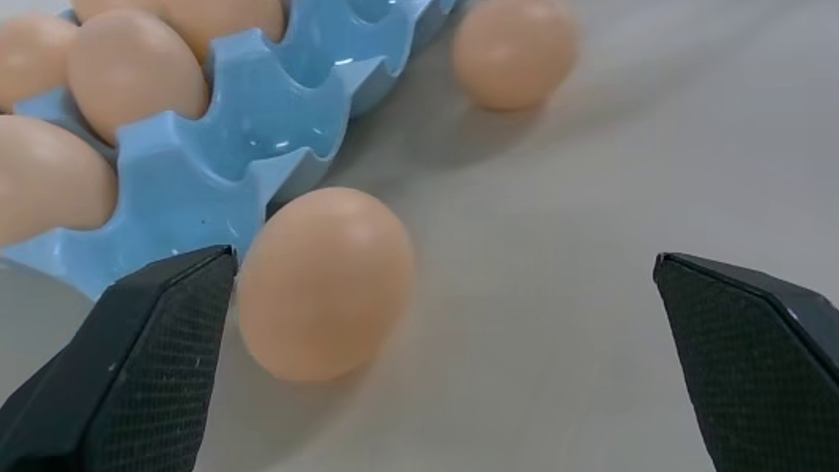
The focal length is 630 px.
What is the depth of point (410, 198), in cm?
20.5
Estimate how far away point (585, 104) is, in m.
0.227
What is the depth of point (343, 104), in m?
0.194
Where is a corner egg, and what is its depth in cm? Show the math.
Position in the image: (131, 70)
Edge pixels: (72, 90), (190, 52)
Size in the image = sqrt((190 - 72)**2 + (90 - 52)**2) = 124 px
Physical size ~ 3.8 cm
Depth = focal length * physical size / size in the image = 630 * 3.8 / 124 = 19.3 cm
